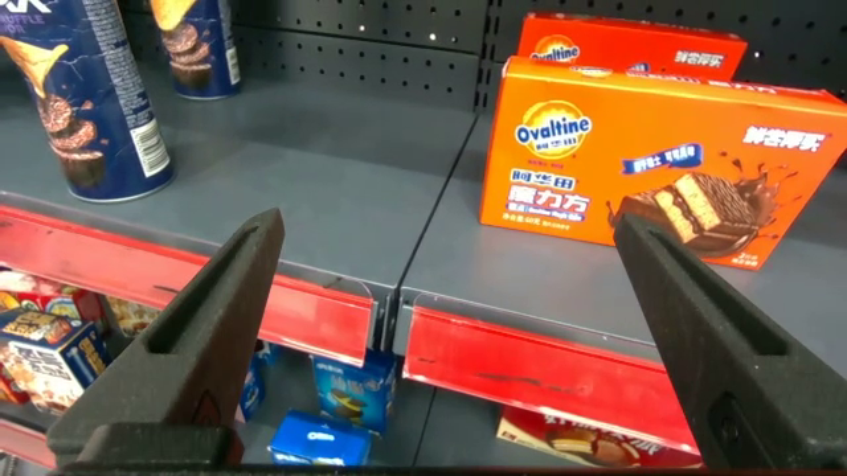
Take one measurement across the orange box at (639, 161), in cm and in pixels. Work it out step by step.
Physical size: about 17.6 cm
Endpoints: (491, 143), (818, 184)
Size in pixels = sqrt((818 - 491)^2 + (184 - 143)^2) = 330 px
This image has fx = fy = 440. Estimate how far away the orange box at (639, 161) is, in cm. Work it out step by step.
Distance from the camera = focal length * physical size / size in pixels = 440 * 17.6 / 330 = 23.5 cm
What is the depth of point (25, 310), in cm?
55.7
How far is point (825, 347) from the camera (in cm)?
22.7
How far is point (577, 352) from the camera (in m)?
0.221
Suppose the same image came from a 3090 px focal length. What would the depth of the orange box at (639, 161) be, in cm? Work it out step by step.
Distance from the camera = focal length * physical size / size in pixels = 3090 * 17.6 / 330 = 164.8 cm
